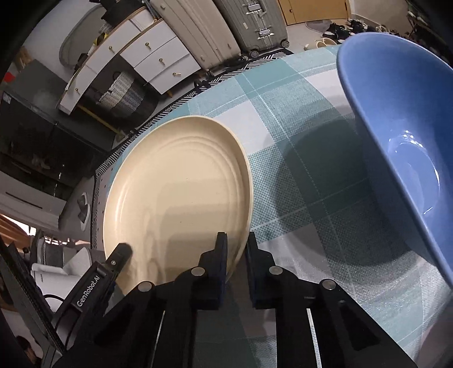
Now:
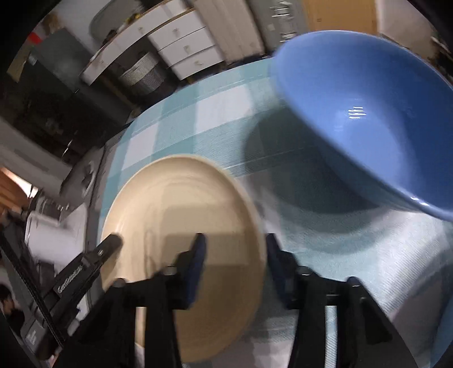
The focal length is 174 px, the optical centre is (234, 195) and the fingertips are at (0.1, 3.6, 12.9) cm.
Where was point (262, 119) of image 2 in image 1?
[289, 150]
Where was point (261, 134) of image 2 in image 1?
[292, 173]
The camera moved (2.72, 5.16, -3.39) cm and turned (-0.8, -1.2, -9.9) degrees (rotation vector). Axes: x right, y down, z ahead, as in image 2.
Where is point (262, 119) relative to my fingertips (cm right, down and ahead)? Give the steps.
Same point in image 1: (289, 150)
Lens distortion: too large to triangulate
Depth by eye ≈ 17.9 cm
Right of the camera ≈ 3.1 cm
Down from the camera ≈ -8.5 cm
From the fingertips = (right, down, depth) - fingertips = (3.1, -8.5, 17.9) - (0.1, 3.6, 12.9) = (3.0, -12.1, 5.0) cm
Is that point where the fingertips would close? no
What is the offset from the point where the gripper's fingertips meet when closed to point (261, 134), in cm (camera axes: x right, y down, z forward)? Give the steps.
Same point in image 1: (292, 173)
Lens distortion: small
Corrected for the turn = (292, 173) rotated by (0.8, 1.2, 9.9) degrees = (299, 181)
Shift in y = 181 - 134 = 47 px
Pixels from centre = 181 - 195 = -14 px
Depth = (focal length · move down - pixels from centre · move ahead) / shift = (174 · 5.16 - (-14) · (-3.39)) / 47 = (897.84 - 47.46) / 47 = 850.38 / 47 = 18.1 cm
Right of the camera ≈ 2.9 cm
Down from the camera ≈ -6.7 cm
From the fingertips = (right, down, depth) - fingertips = (2.9, -6.7, 18.1) - (0.1, 3.6, 12.9) = (2.8, -10.3, 5.2) cm
Is that point where the fingertips would close? no
